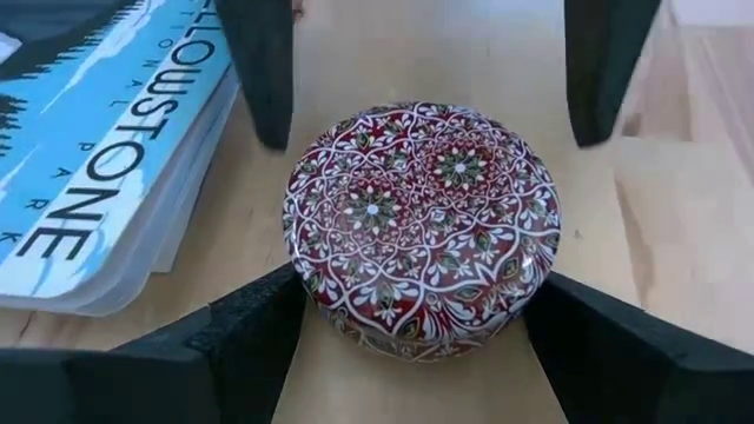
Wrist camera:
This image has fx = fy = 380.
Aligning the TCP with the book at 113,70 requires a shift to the left.
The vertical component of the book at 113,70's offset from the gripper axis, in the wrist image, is 6 cm up.
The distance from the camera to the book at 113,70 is 13 cm.
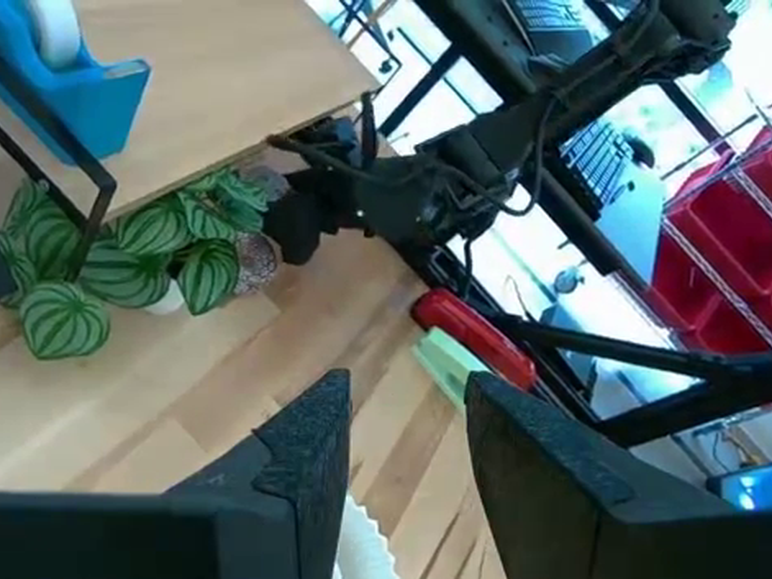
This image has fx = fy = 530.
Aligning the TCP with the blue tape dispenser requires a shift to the left.
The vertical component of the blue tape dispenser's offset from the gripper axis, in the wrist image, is 9 cm up.
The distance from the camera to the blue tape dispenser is 28 cm.
